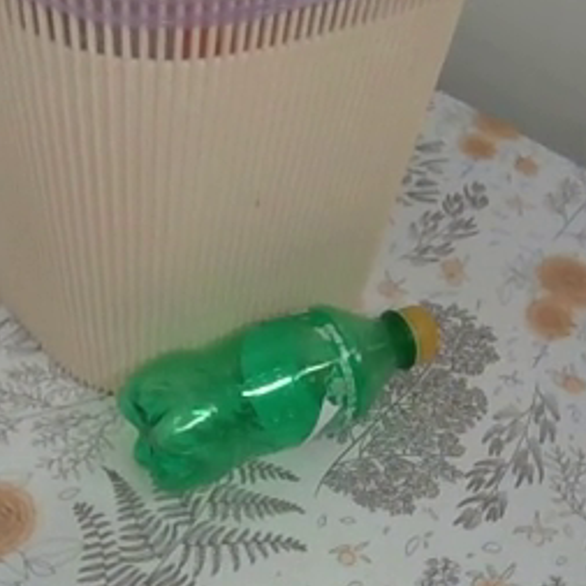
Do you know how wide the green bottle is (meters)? ~0.059 meters.
